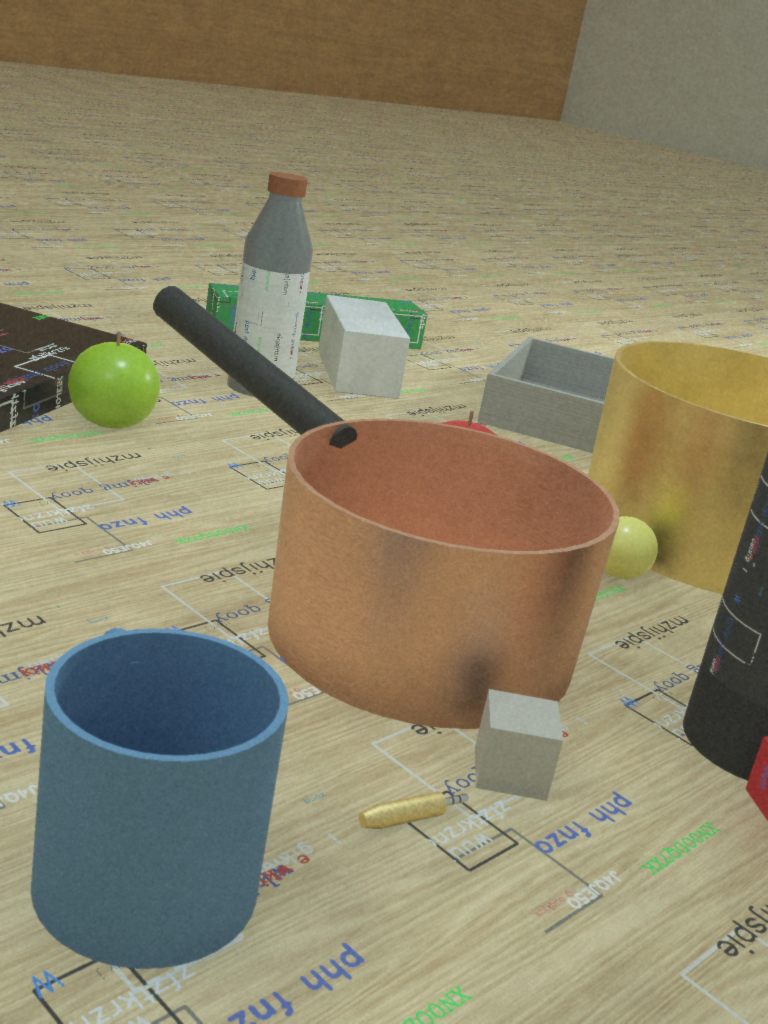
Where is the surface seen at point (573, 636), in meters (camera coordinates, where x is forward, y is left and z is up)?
(0.583, -0.093, -0.061)

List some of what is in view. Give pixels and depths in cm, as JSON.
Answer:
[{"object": "pot", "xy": [410, 592], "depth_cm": 53.8}, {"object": "mug", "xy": [148, 818], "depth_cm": 37.5}]

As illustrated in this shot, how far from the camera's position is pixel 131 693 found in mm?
443

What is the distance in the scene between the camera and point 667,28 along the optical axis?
443.7 cm

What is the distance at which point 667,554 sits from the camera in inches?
30.38

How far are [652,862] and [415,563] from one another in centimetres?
16.2

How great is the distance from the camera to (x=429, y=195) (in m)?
2.212

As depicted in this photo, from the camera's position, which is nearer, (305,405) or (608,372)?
(305,405)

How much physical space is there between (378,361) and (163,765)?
679mm

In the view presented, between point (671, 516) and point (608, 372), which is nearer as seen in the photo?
point (671, 516)

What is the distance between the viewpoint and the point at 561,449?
97.9 cm

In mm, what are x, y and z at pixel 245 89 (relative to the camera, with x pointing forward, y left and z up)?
(3644, 424, 1293)

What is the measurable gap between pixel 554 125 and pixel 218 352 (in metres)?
4.144

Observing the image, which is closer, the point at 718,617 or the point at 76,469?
the point at 718,617

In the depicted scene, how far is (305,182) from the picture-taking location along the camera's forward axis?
922 millimetres

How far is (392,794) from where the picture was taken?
0.511 metres

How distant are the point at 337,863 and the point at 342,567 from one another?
14.0 centimetres

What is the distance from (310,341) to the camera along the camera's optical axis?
115.0cm
